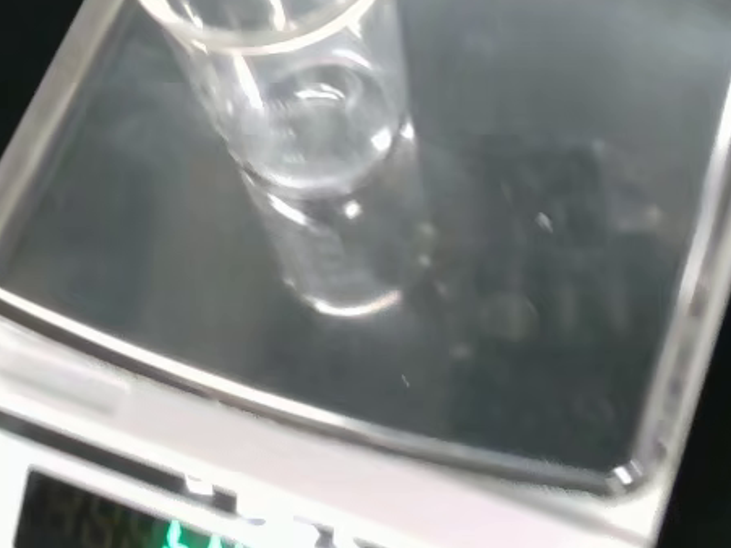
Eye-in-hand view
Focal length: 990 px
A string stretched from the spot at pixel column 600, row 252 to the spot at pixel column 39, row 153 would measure 0.15 m.
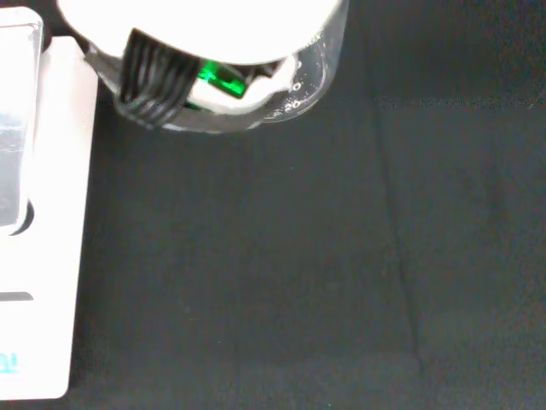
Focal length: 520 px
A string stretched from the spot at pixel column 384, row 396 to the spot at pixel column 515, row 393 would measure 0.08 m.
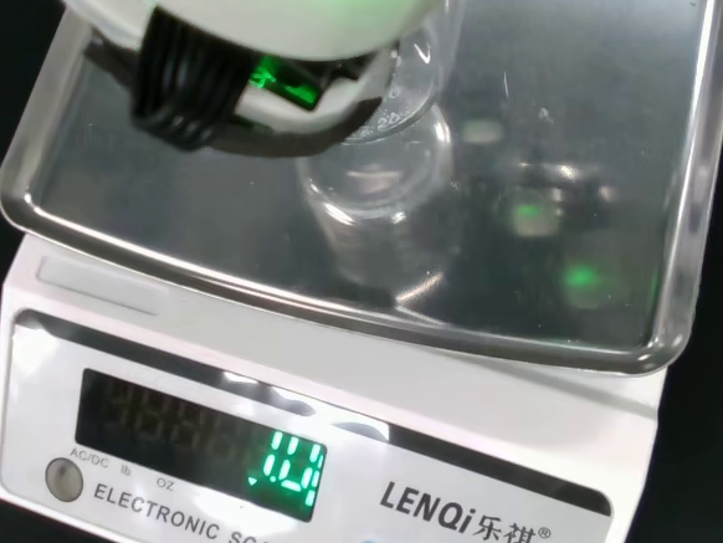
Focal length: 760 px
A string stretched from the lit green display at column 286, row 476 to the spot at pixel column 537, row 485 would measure 0.07 m.
